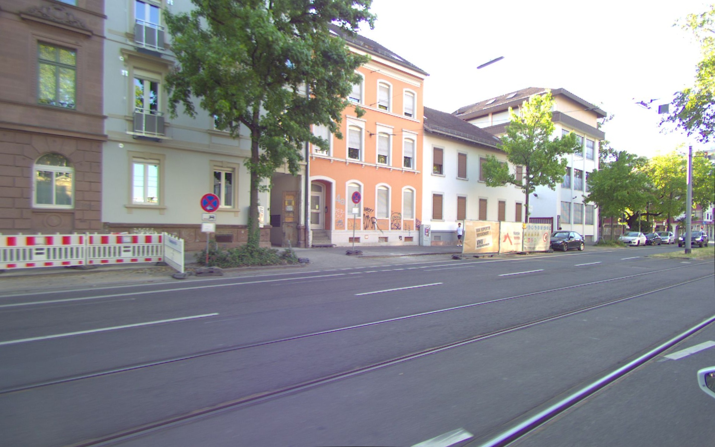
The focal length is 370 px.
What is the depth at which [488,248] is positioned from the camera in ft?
67.0

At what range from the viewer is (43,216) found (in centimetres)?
1352

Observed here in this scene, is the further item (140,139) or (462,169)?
(462,169)

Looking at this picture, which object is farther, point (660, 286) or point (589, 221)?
point (589, 221)

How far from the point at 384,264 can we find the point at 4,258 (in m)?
13.1

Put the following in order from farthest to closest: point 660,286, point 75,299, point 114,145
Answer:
point 114,145, point 660,286, point 75,299

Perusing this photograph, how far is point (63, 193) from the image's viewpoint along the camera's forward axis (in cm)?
1420

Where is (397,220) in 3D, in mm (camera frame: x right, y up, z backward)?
(2457, 383, -24461)

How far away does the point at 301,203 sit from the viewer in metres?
20.0

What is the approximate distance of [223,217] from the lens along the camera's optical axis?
17.4 metres

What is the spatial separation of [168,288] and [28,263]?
541cm

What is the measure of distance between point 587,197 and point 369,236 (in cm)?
2714

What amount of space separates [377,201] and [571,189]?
28765mm

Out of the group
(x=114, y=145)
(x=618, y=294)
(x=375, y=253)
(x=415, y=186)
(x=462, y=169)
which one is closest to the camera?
(x=618, y=294)

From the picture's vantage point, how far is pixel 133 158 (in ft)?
50.3

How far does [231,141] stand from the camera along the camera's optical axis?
17.6 meters

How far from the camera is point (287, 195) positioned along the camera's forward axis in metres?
20.2

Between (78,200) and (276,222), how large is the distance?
32.9 ft

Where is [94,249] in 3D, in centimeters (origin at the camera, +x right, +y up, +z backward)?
(-1044, -89, -1443)

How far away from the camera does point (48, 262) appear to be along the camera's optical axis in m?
10.9

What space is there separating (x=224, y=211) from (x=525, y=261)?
13.9 m

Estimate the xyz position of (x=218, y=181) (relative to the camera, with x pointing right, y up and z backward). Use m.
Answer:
(-8.40, 2.52, -21.70)

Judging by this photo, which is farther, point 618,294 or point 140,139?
point 140,139
